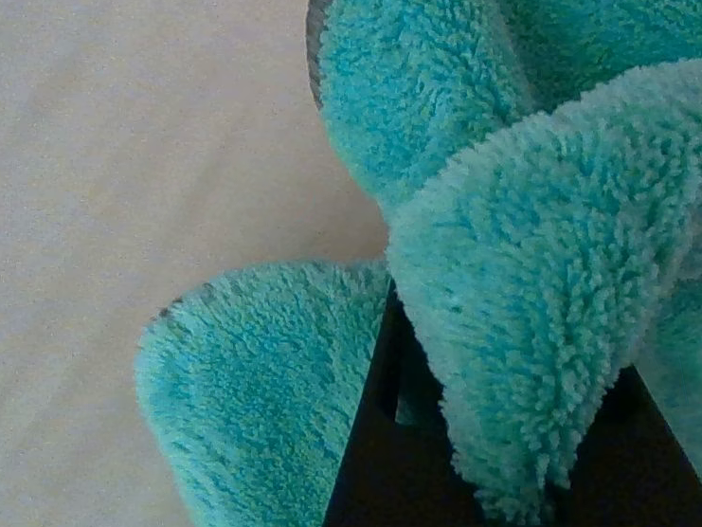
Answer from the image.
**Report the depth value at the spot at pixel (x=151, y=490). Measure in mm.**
~140 mm.

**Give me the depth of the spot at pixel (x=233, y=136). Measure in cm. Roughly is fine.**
~18 cm.

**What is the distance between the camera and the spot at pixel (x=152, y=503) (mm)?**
~139 mm.

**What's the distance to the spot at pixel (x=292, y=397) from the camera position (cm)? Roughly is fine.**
~12 cm.

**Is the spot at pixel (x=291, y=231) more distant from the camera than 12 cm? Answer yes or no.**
Yes.

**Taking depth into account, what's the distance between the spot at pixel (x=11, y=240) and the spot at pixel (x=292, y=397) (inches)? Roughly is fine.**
~3 in.

